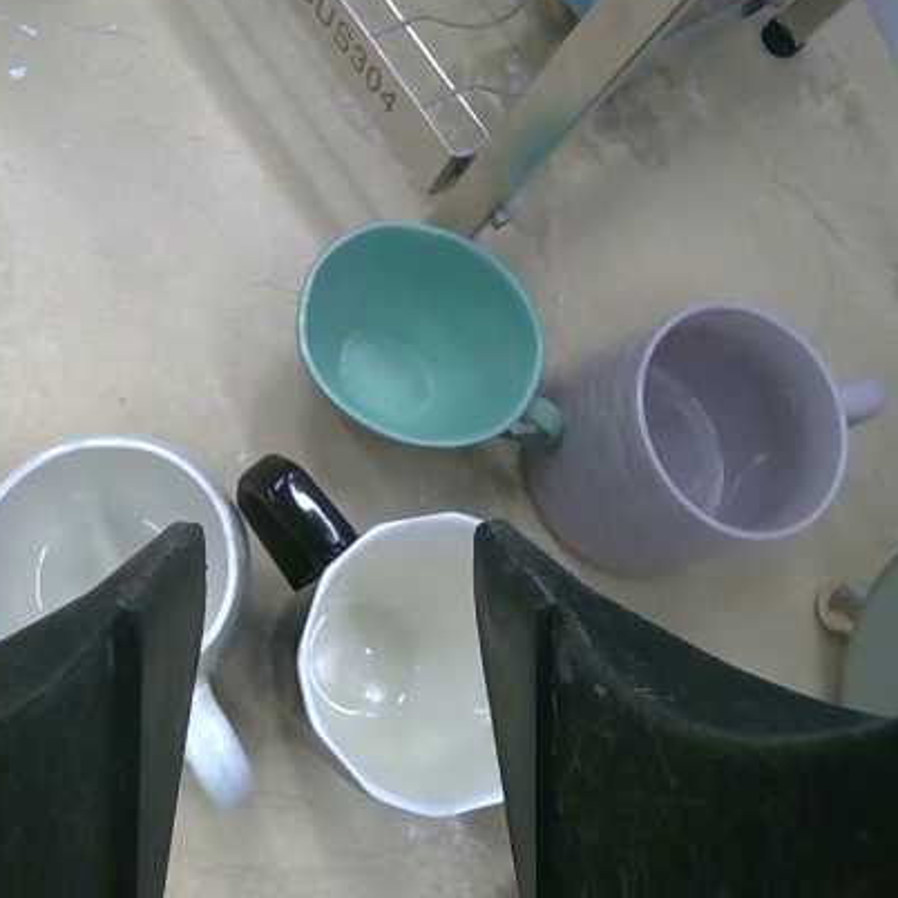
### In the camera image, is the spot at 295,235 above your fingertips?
Yes.

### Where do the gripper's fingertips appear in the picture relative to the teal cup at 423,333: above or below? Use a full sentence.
In the picture, the gripper's fingertips are below the teal cup at 423,333.

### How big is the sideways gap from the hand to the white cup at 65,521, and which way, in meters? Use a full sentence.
In the left-right direction, the white cup at 65,521 is displaced from the claw by 0.098 m to the left.

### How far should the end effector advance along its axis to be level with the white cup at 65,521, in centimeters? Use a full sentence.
Projected onto the approach axis, the distance from the fingertips to the white cup at 65,521 comes to 9.3 cm.

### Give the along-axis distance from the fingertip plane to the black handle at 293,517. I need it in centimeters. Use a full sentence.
Depth-wise, along the approach, the black handle at 293,517 lies in front of the fingers by 6.4 cm.

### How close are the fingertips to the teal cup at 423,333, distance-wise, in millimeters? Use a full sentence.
The separation between the fingertips and the teal cup at 423,333 measures 236 mm.

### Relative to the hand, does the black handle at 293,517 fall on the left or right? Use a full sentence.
To bring the tool in line with the black handle at 293,517, nudge it left.

